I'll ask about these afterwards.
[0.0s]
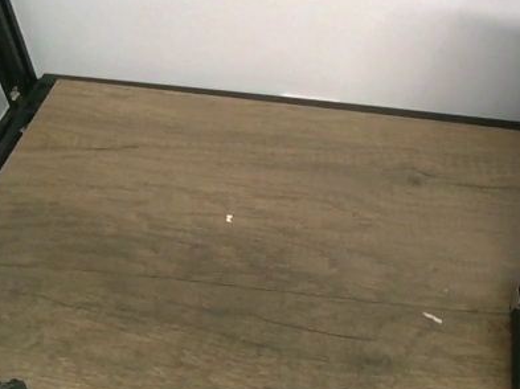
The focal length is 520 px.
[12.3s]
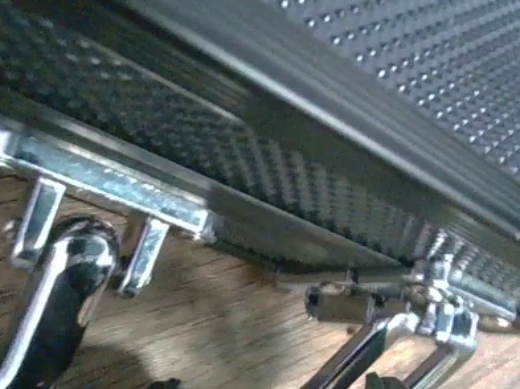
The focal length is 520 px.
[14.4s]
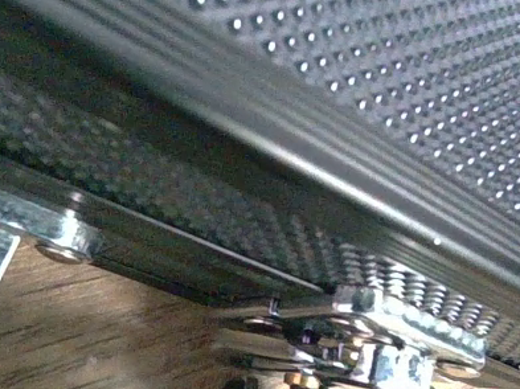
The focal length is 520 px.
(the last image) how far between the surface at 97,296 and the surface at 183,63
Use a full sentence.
Measured point to point, the surface at 97,296 and the surface at 183,63 are 62 mm apart.
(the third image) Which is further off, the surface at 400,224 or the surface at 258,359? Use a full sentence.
Between the surface at 258,359 and the surface at 400,224, the one that lies farther from the camera is the surface at 258,359.
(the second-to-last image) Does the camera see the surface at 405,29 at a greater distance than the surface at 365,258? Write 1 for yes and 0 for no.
0
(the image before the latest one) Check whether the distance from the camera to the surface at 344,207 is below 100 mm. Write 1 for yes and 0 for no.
1
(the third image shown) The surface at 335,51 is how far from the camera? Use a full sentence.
The distance between the lens and the surface at 335,51 is 44 mm.
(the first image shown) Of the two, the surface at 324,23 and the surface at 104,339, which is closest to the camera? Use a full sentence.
Between the surface at 324,23 and the surface at 104,339, the lens is nearest to the surface at 104,339.
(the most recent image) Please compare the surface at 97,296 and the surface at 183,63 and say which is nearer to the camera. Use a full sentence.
Of the surface at 97,296 and the surface at 183,63, the one in front from the camera's view is the surface at 183,63.
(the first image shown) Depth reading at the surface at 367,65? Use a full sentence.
In camera coordinates, the surface at 367,65 has a depth of 543 mm.
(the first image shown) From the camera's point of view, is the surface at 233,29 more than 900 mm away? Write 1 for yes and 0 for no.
0
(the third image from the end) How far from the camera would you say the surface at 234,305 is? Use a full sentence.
Seen from the camera, the surface at 234,305 lies at a depth of 388 mm.
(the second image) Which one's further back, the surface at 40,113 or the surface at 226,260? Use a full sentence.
Between the surface at 40,113 and the surface at 226,260, the greater distance from the camera belongs to the surface at 226,260.
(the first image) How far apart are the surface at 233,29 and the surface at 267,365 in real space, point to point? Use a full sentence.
The distance separating the surface at 233,29 and the surface at 267,365 is roughly 338 mm.
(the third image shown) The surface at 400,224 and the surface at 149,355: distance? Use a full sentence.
The 3D distance between the surface at 400,224 and the surface at 149,355 comes to 62 mm.
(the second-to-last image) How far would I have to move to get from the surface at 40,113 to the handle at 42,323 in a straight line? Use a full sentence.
The vector from the surface at 40,113 to the handle at 42,323 has a length of 27 mm.
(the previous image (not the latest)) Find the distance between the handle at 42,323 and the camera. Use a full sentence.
Relative to the camera, the handle at 42,323 sits at a depth of 65 mm.
